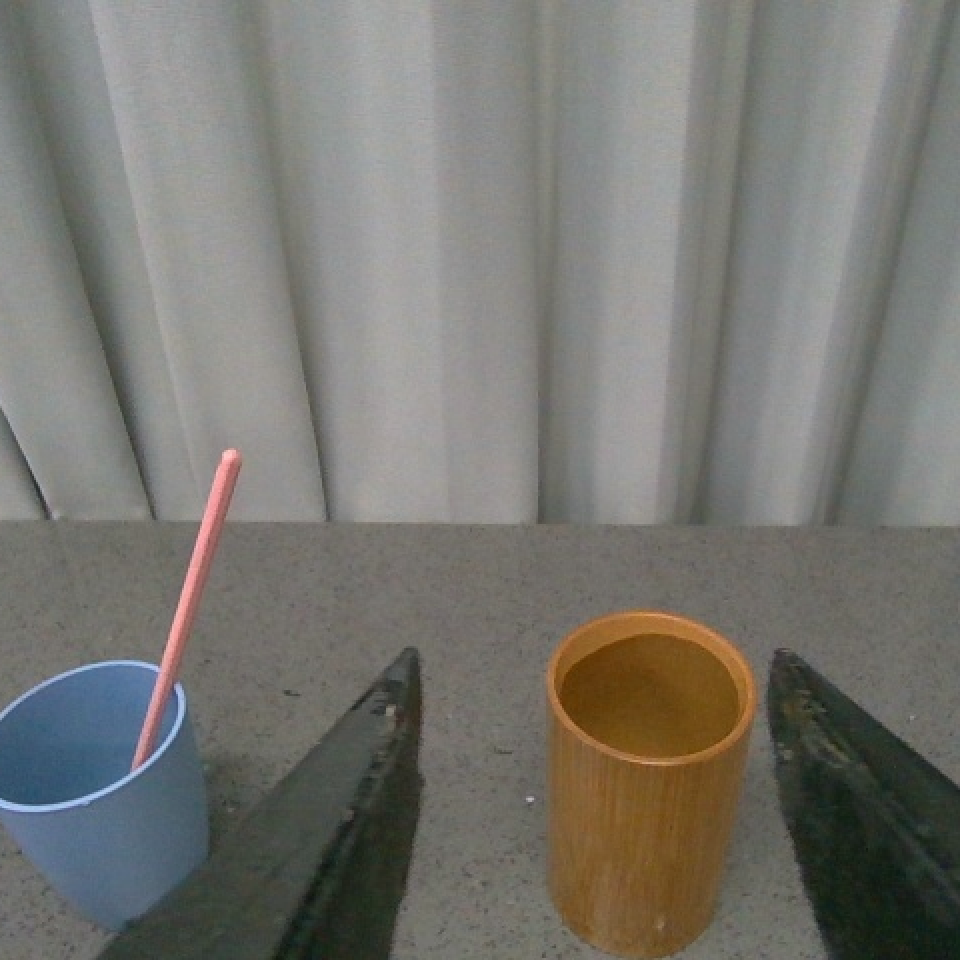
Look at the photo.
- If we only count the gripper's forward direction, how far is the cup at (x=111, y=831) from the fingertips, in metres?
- Around 0.11 meters to go.
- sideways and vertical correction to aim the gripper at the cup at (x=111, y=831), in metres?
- I'd say 0.16 meters to the left and 0.18 meters down.
